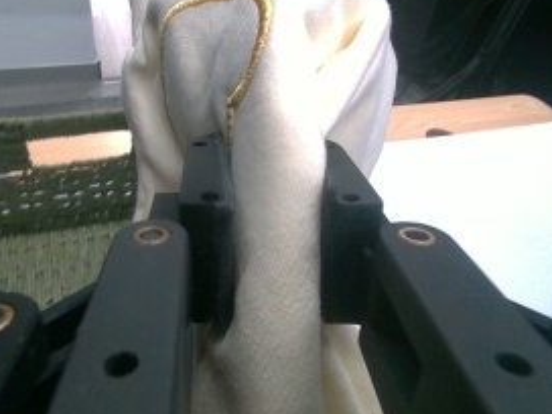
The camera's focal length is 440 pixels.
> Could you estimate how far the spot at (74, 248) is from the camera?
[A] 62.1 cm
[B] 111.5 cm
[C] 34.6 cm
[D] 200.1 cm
C
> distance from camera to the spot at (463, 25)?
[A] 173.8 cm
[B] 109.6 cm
A
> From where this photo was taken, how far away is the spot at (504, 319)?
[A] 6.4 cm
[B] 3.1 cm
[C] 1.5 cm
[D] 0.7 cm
A
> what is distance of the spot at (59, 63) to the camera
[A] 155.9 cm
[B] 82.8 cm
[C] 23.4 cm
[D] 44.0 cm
A
